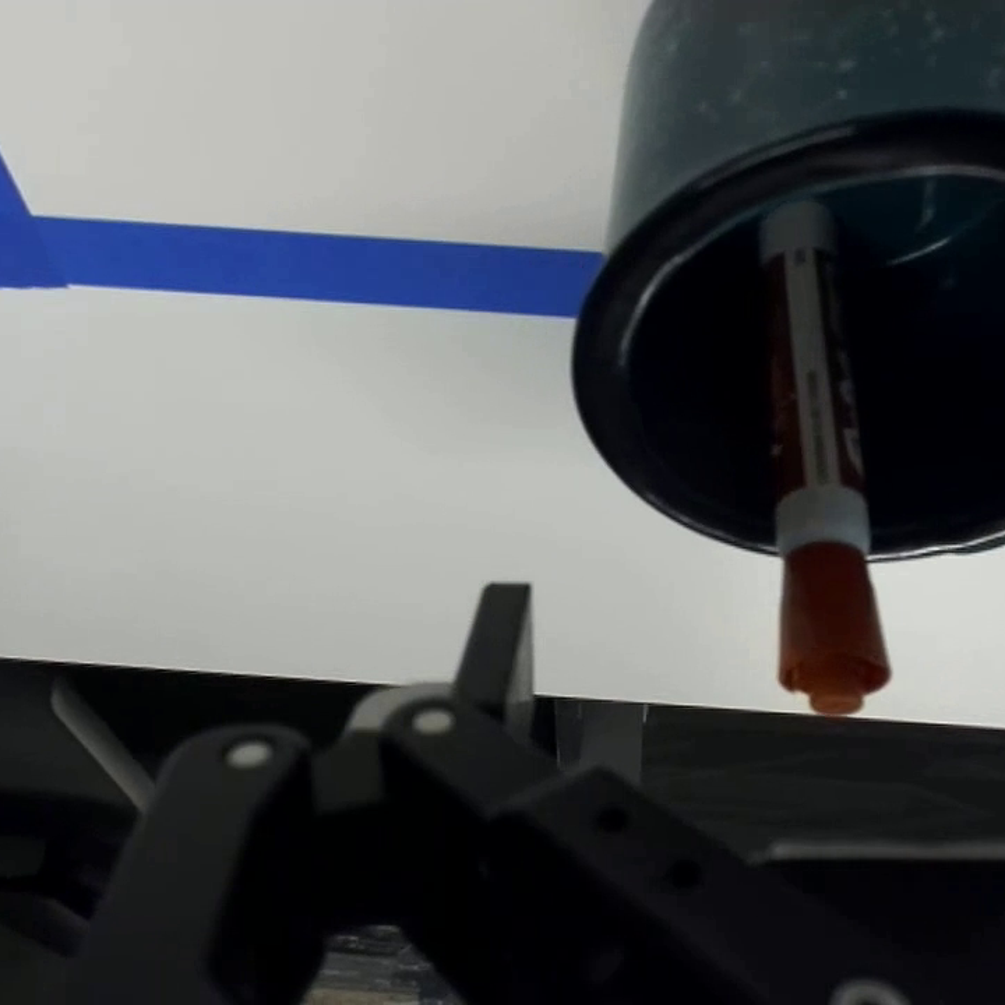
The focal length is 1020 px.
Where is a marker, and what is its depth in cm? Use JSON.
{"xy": [818, 406], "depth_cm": 18.4}
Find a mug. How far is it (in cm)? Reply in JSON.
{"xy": [881, 70], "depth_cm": 13.9}
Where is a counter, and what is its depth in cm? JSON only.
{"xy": [239, 447], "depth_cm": 33.9}
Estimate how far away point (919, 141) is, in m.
0.136
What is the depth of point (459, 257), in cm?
26.8
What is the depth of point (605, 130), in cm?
23.5
